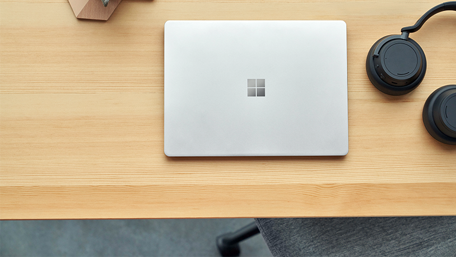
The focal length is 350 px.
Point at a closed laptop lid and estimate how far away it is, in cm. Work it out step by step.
Location: (255, 88)
Opposite edges: (166, 88), (345, 88)
Span in the image = 345 − 166 = 179 px
Real span ≈ 27.2 cm
Depth = focal length × real span ÷ span in the image = 350 × 27.2 ÷ 179 = 53.2 cm
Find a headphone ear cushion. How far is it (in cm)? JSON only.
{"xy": [453, 114], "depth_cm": 50.7}
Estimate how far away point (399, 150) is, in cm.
54.2
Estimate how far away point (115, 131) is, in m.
0.544
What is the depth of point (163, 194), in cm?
52.7
